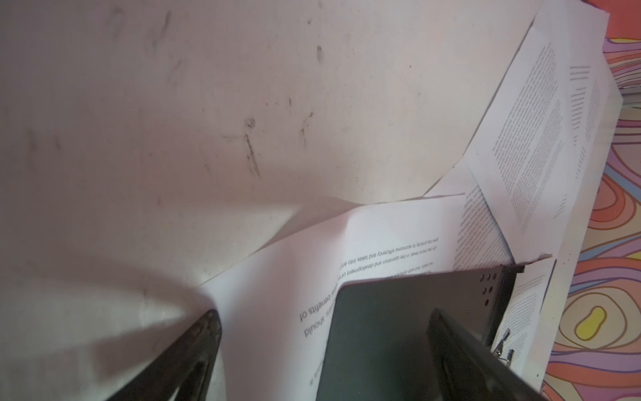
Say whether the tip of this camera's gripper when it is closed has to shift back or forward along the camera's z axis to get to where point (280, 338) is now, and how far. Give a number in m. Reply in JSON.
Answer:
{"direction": "forward", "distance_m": 0.023}

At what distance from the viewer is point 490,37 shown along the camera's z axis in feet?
0.572

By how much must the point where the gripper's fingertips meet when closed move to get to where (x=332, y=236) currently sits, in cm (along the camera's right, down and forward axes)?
(0.6, -3.1, 2.9)

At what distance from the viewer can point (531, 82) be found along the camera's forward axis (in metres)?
0.227

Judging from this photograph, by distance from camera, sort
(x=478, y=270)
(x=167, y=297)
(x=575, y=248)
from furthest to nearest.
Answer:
1. (x=575, y=248)
2. (x=478, y=270)
3. (x=167, y=297)

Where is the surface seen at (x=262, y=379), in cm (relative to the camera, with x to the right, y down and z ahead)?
(-3.1, 8.8, 11.6)

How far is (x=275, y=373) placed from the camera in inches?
4.71

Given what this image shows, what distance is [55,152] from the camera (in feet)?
0.211

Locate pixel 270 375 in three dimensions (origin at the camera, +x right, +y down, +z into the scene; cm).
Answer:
(-2.7, 8.7, 11.8)

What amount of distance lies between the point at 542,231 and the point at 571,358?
0.539 m

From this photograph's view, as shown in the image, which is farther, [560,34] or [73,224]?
[560,34]

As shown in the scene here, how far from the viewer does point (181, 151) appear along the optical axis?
0.080 metres

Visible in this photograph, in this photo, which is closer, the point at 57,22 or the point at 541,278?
the point at 57,22

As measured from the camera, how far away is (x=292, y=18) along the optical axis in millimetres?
93

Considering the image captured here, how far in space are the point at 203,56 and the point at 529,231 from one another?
1.325ft

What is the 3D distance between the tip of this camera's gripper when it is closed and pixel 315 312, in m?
0.034

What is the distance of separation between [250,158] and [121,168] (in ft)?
0.137

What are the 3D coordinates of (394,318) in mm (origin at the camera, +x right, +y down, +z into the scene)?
(54, 85, 169)

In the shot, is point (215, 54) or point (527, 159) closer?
point (215, 54)

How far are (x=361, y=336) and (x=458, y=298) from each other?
4.99 inches

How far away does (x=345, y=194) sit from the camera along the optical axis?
12.3 centimetres

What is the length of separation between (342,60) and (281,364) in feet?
0.491

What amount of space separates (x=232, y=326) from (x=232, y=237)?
0.040 metres

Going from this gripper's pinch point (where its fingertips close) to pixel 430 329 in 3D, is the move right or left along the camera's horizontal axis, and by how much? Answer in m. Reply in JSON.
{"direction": "right", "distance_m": 0.046}

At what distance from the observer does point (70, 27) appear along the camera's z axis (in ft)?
0.203

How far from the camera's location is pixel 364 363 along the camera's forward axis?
0.159 metres

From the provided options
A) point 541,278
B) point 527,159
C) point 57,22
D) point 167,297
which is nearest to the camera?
point 57,22
